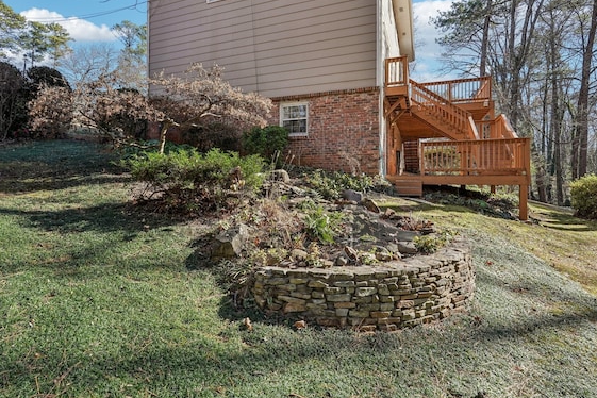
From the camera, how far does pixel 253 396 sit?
2045 millimetres

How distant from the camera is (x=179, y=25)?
10526mm

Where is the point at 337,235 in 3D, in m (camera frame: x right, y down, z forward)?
(0.47, 0.44, 3.90)

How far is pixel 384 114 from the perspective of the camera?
8824 mm

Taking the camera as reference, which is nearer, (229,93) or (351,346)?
(351,346)

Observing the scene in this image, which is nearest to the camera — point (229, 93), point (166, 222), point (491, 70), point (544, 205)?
point (166, 222)

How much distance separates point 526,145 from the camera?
708cm

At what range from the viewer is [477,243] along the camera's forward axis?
502 cm

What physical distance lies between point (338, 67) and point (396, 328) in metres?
7.29

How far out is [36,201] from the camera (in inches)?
200

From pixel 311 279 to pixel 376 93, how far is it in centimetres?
668

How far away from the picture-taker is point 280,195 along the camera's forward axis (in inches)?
205

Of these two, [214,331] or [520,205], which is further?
[520,205]

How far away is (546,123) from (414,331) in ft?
83.3

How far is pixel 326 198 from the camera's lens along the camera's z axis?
5857 millimetres

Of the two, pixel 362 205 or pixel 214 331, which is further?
pixel 362 205

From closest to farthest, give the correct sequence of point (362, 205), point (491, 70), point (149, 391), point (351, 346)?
point (149, 391)
point (351, 346)
point (362, 205)
point (491, 70)

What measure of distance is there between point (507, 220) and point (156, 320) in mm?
7225

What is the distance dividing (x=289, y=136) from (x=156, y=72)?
511 centimetres

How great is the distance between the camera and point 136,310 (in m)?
2.71

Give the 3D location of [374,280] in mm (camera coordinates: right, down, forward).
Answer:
(648, 696, 2804)

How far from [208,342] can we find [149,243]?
1840 mm

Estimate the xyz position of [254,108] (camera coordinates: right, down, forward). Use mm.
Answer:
(-1053, -2209, 7964)
